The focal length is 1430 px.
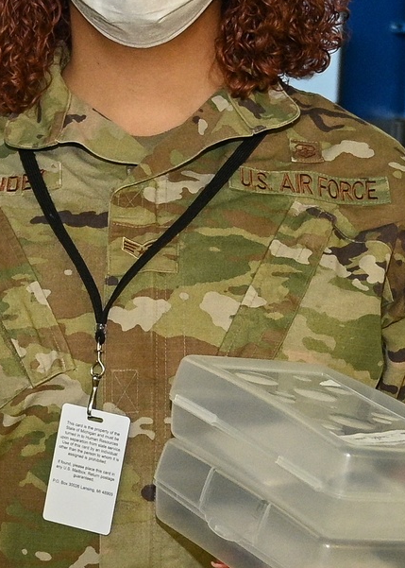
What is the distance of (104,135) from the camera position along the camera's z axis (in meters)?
1.34

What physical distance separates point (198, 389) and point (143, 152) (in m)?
0.27

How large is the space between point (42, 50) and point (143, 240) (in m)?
0.28

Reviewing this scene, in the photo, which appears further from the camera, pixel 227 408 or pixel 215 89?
pixel 215 89

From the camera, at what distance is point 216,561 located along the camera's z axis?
48.5 inches

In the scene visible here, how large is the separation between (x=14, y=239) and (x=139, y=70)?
229 mm

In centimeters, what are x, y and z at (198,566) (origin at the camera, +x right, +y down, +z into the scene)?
(0, 24, 124)

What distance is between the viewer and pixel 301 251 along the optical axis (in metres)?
1.30

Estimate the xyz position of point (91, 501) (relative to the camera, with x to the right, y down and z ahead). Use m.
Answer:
(-0.10, 0.19, 1.23)

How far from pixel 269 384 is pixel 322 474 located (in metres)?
0.10

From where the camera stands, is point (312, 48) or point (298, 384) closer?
point (298, 384)

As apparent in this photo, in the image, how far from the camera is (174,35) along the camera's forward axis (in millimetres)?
1415

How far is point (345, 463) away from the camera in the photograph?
1058 mm

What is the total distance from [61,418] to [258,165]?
0.98 ft

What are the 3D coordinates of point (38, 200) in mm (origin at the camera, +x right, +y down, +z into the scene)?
(-152, -77, 1315)

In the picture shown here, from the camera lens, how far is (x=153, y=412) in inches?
49.4

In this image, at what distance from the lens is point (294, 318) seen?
50.6 inches

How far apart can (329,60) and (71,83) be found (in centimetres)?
30

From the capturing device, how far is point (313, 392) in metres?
1.16

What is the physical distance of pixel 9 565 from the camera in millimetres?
1242
